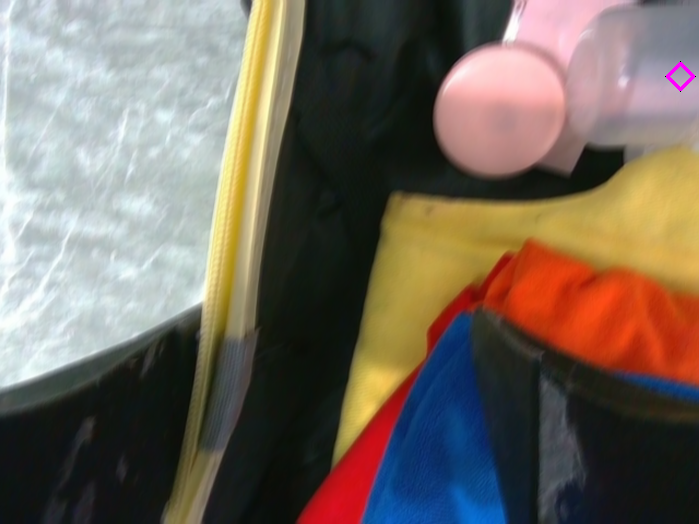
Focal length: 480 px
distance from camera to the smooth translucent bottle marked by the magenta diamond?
15.7cm
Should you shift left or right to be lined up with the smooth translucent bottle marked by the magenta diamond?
Right
